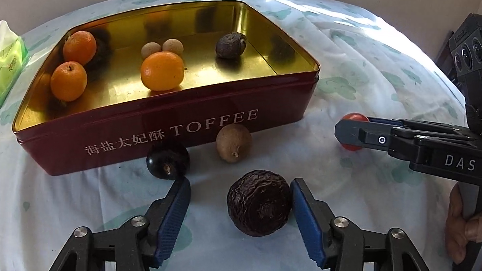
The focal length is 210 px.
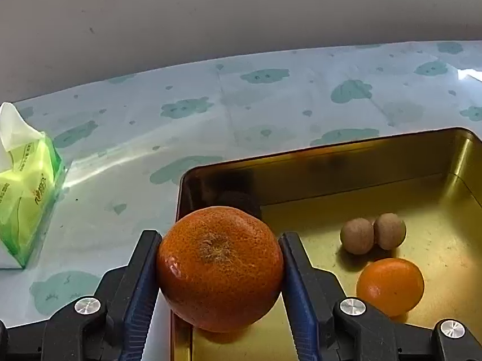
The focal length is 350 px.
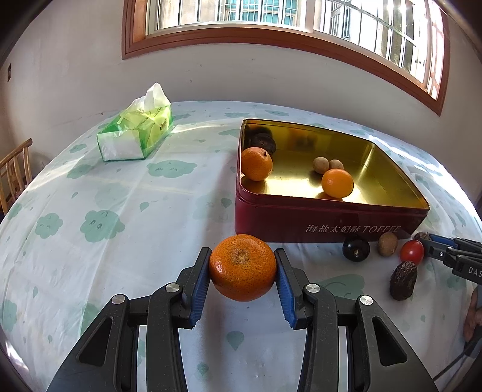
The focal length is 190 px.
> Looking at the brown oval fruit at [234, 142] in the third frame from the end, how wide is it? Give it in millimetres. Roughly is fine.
24 millimeters.
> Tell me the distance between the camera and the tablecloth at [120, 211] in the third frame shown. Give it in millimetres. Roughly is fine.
172 millimeters.
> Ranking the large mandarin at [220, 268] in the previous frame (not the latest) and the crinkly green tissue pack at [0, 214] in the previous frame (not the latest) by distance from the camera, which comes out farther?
The crinkly green tissue pack.
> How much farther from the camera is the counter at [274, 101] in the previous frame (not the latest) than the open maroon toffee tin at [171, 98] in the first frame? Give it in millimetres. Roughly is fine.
302 millimeters.
